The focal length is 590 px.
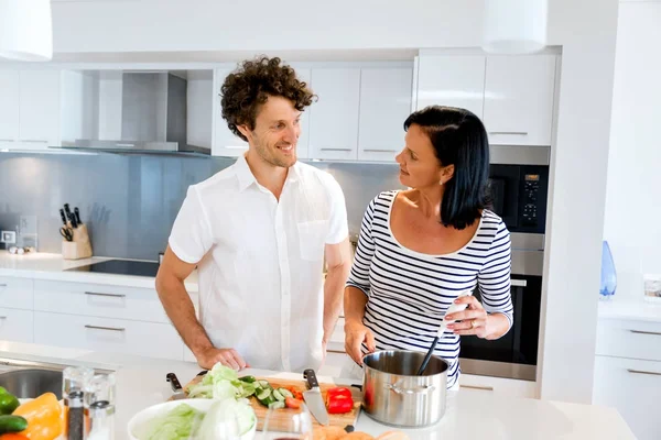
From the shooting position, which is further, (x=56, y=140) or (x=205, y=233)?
(x=56, y=140)

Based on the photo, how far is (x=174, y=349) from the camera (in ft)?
10.5

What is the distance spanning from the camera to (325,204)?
6.22 feet

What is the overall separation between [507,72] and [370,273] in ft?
4.97

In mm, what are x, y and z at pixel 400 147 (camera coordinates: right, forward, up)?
(370, 3137, 381)

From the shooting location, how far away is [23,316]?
3385 millimetres

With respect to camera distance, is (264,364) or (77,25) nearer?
(264,364)

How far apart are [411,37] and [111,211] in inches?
90.3

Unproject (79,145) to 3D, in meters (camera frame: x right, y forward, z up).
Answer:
(-1.49, 3.52, 0.44)

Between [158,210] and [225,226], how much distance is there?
2242 millimetres

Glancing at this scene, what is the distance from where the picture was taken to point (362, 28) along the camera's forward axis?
9.47 ft

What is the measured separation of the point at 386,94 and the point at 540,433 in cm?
219

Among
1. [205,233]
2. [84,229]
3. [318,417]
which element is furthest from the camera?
[84,229]

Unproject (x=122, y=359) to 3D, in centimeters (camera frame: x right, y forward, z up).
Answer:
(-60, 171, -40)

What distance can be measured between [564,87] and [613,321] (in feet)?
3.63

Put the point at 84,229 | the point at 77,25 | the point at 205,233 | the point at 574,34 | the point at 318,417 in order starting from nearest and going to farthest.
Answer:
1. the point at 318,417
2. the point at 205,233
3. the point at 574,34
4. the point at 77,25
5. the point at 84,229

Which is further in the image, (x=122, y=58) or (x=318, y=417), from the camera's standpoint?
(x=122, y=58)

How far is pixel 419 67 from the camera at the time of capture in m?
2.85

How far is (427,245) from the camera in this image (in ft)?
5.32

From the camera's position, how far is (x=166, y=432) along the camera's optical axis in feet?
3.20

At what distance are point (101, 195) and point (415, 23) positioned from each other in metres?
2.36

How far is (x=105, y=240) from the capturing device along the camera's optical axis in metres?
3.96

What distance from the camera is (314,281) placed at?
6.11ft
